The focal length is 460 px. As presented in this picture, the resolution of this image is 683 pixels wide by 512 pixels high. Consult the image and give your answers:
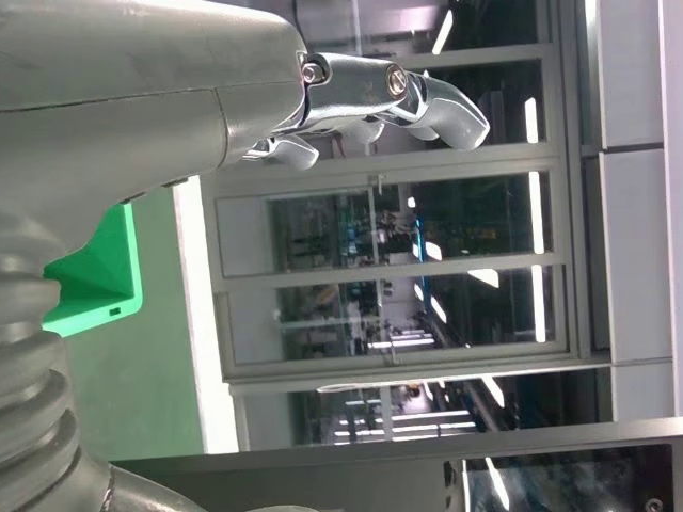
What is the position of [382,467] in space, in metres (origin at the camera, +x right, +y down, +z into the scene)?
(0.041, 0.209, 0.449)

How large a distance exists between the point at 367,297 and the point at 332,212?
0.54 meters

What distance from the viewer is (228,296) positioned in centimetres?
277.8

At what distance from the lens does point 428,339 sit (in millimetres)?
2696

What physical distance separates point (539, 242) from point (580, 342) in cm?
60.0

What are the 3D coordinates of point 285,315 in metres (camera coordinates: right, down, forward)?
(-0.332, 0.356, 2.784)

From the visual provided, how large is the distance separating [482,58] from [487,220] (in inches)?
34.89

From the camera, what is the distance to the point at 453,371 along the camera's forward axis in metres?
2.60

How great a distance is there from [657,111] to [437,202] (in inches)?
46.78

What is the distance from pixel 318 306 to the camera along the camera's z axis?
9.059 ft

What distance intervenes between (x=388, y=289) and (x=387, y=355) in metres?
0.39

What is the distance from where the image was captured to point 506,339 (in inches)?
103.85

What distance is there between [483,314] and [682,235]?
41.80 inches

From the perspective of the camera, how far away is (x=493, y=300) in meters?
2.63

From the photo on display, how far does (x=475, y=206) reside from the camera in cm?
260.1

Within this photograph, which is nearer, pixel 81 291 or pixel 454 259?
pixel 81 291

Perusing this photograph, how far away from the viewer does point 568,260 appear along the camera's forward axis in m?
2.47

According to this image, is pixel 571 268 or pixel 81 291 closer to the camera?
pixel 81 291

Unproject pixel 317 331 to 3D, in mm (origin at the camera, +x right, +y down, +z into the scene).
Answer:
(-140, 452, 2772)

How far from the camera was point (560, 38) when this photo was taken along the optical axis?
2.39 meters

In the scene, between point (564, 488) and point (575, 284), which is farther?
point (575, 284)
